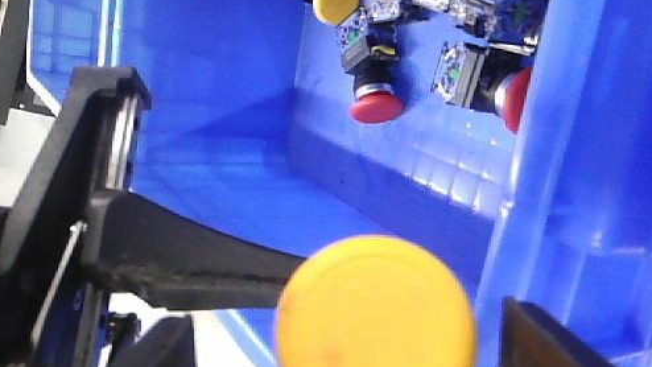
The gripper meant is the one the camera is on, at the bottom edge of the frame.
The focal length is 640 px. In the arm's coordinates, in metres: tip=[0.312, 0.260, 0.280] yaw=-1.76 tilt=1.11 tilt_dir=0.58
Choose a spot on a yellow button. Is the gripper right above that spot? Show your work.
Yellow button: at (374, 316)
Going straight down, the gripper lands at: (346, 356)
Offset right in the image ≈ 0.005 m
Offset up in the image ≈ 0.006 m
Image right, in the arm's axes = (cos(yaw), sin(yaw)) = (cos(-1.76), sin(-1.76)) = (-0.188, -0.982)
Image up, in the arm's axes = (-sin(yaw), cos(yaw)) = (0.982, -0.188)
Move = offset right × image right + offset up × image up = 0.005 × (-0.188, -0.982) + 0.006 × (0.982, -0.188) = (0.005, -0.006) m
Target = tip + move = (0.312, 0.260) + (0.005, -0.006) = (0.317, 0.254) m
Length of the move = √(0.005² + (-0.006)²) = 0.008 m
Lined up (within 0.02 m)? 0.008 < 0.02, so yes
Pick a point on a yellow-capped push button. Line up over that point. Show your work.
Yellow-capped push button: at (333, 1)
Going straight down, the gripper lands at: (346, 356)
Offset right in the image ≈ -0.222 m
Offset up in the image ≈ 0.266 m
Image right, in the arm's axes = (cos(yaw), sin(yaw)) = (cos(-1.76), sin(-1.76)) = (-0.188, -0.982)
Image up, in the arm's axes = (-sin(yaw), cos(yaw)) = (0.982, -0.188)
Move = offset right × image right + offset up × image up = -0.222 × (-0.188, -0.982) + 0.266 × (0.982, -0.188) = (0.303, 0.168) m
Target = tip + move = (0.312, 0.260) + (0.303, 0.168) = (0.615, 0.428) m
Length of the move = √(0.303² + 0.168²) = 0.346 m
Lined up before the move (within 0.02 m)? 0.346 ≥ 0.02, so no
